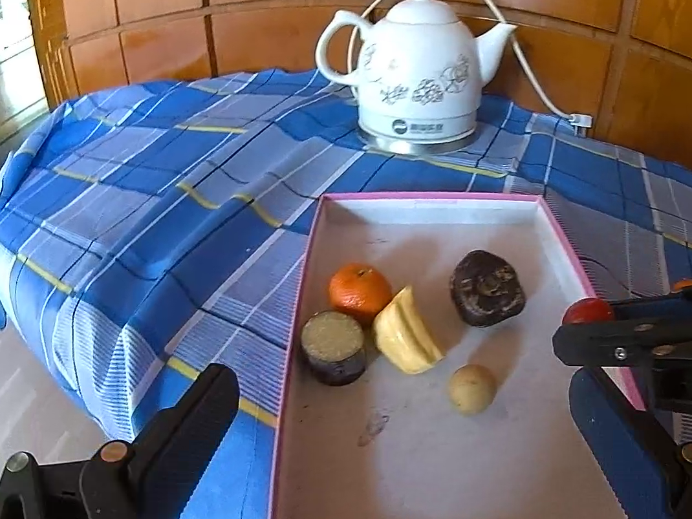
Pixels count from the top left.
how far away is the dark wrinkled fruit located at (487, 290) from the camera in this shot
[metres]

0.246

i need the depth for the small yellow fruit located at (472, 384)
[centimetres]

19.7

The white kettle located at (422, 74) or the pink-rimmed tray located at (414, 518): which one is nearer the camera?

pink-rimmed tray

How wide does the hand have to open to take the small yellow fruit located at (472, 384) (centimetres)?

2.6

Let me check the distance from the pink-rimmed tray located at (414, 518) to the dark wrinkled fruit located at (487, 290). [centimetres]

14.3

